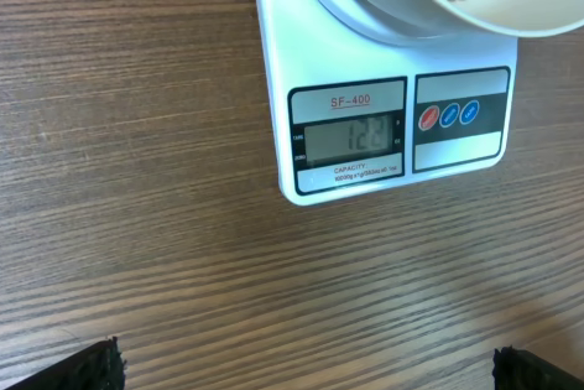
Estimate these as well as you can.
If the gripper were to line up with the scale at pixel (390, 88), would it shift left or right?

right

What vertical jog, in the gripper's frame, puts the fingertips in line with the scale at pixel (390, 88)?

up: 0.042 metres

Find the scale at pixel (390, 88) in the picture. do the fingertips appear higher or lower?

lower

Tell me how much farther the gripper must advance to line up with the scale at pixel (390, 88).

0.152 metres

